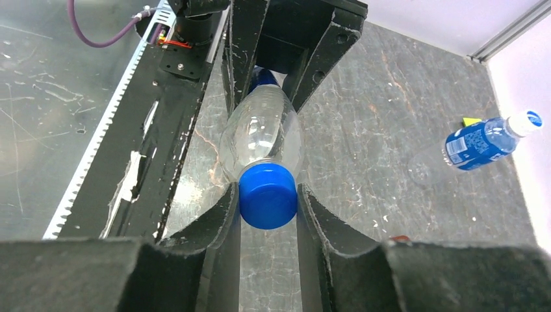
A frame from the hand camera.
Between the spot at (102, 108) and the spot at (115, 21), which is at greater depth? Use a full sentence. As for the spot at (102, 108) and the spot at (115, 21), the farther away is the spot at (115, 21).
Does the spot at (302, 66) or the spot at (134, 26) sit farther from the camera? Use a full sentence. Of the spot at (302, 66) and the spot at (134, 26), the more remote from the camera is the spot at (134, 26).
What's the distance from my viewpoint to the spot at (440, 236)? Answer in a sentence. The distance from the camera to the spot at (440, 236) comes out to 19.7 inches.
